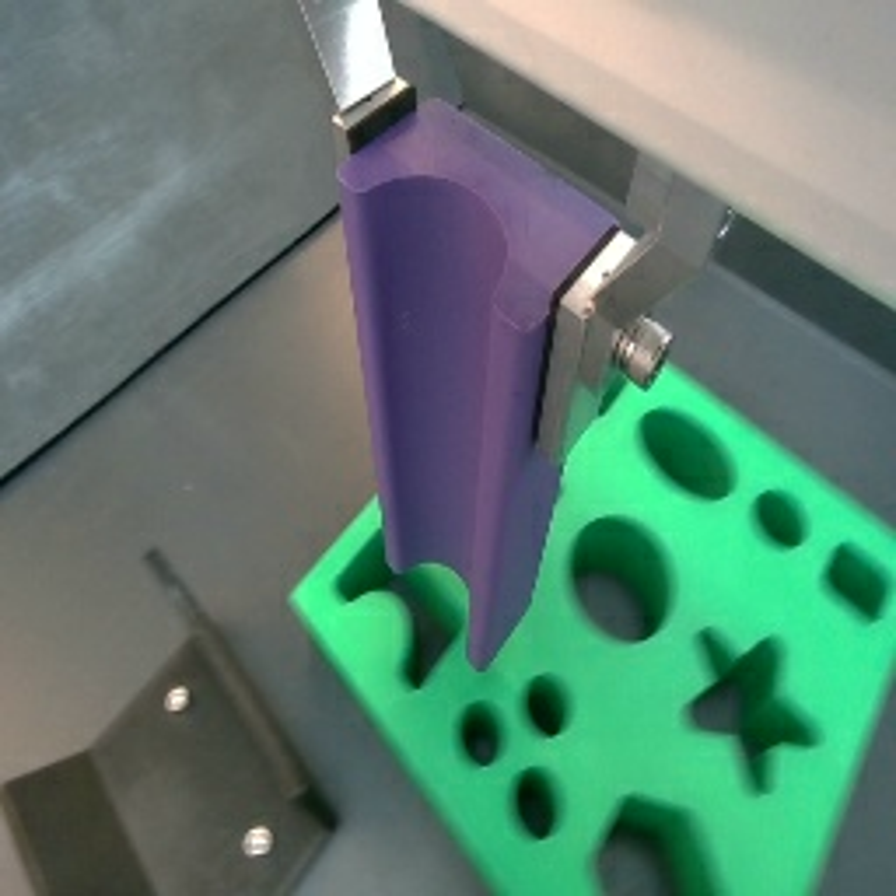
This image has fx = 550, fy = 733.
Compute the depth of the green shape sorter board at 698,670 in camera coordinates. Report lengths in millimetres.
246 mm.
